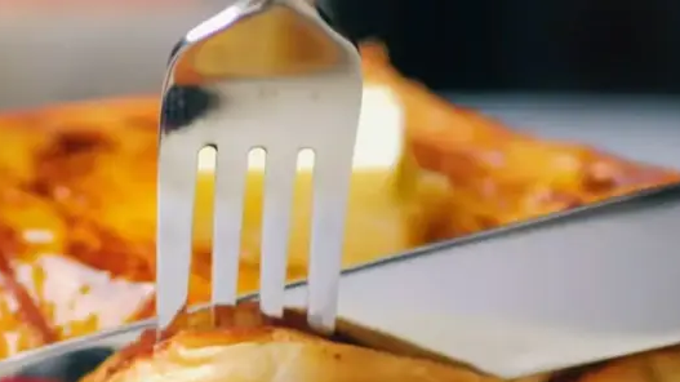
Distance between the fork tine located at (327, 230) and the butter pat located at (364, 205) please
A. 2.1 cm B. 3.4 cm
B
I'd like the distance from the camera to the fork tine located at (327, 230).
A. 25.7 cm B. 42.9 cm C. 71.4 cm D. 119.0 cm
A
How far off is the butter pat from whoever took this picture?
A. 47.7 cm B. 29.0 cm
B
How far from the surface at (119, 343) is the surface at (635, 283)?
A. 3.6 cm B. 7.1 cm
B
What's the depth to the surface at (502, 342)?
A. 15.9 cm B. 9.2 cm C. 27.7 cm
C
